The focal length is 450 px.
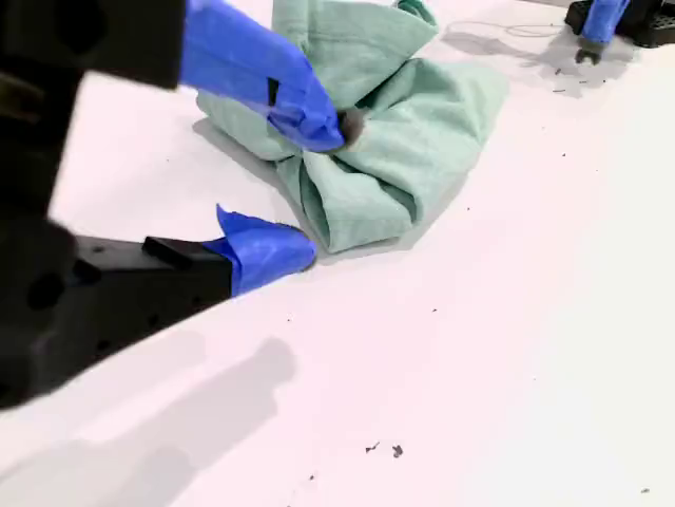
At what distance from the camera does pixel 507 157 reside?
0.879 feet

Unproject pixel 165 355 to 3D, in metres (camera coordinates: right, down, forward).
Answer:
(-0.063, 0.039, 0.149)

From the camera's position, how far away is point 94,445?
0.13m

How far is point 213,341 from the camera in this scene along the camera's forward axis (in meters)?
0.15

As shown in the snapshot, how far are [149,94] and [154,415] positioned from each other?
0.25 metres

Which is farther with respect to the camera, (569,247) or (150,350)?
(569,247)

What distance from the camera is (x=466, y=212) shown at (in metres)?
0.22

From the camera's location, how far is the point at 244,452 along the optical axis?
12.6 centimetres

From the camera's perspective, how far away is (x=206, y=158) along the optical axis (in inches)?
9.77

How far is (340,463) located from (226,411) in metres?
0.04

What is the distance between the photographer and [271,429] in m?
0.13

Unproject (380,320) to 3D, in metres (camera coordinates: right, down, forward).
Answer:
(0.007, 0.031, 0.165)

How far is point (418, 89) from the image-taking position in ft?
0.78

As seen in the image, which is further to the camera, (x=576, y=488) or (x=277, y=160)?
(x=277, y=160)

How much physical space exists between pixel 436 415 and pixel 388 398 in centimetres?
1.5

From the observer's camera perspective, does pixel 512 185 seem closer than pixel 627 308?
No

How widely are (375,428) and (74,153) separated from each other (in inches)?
8.65

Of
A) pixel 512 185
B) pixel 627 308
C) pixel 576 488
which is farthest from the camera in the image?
pixel 512 185

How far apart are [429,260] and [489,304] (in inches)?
1.27

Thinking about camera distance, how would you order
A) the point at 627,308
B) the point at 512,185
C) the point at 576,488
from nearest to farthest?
the point at 576,488
the point at 627,308
the point at 512,185

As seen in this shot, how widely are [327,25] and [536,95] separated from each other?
20.7 cm

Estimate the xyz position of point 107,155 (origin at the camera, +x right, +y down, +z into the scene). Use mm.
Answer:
(-134, -51, 244)

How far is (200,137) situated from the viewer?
0.27 meters
